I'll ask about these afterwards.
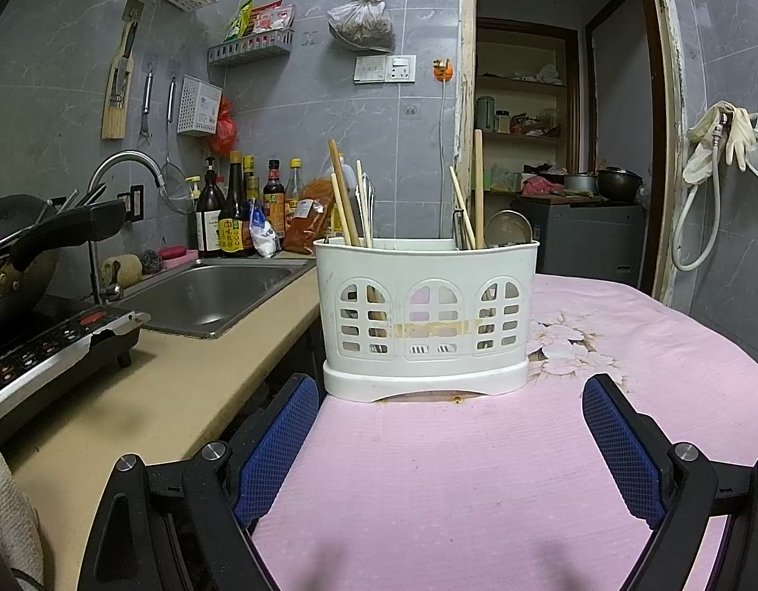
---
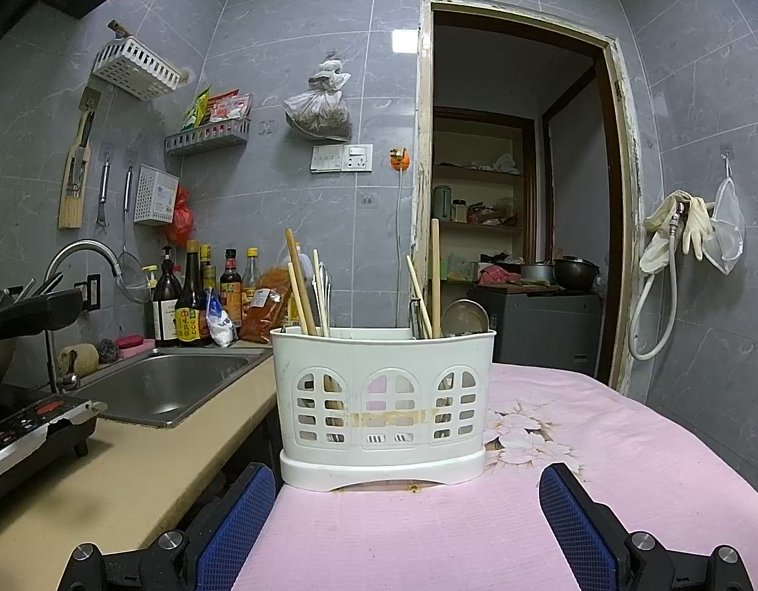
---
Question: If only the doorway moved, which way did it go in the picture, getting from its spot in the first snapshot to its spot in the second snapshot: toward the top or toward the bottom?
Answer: Toward the bottom.

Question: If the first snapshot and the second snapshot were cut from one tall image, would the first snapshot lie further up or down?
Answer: Down.

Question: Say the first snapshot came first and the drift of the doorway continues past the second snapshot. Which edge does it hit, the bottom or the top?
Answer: The bottom.

